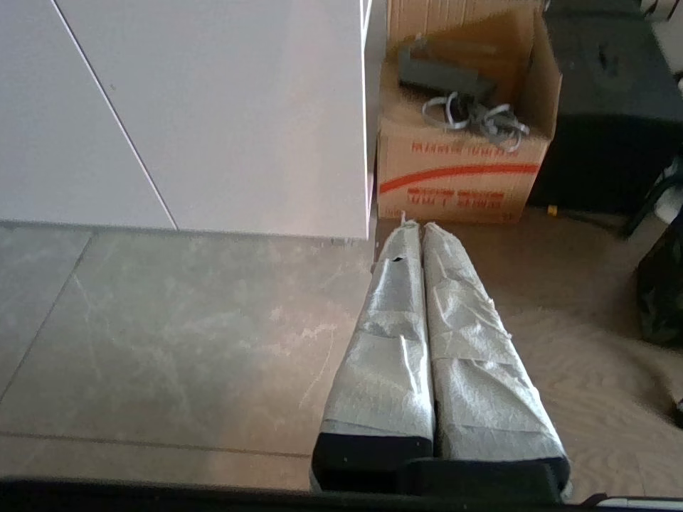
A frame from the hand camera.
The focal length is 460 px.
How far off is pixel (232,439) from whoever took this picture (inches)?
29.1 in
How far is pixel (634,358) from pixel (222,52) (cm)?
81.9 cm
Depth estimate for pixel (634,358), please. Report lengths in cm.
77.4 cm
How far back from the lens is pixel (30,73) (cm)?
63.2 cm
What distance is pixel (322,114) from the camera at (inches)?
24.4 in
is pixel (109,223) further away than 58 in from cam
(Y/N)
N
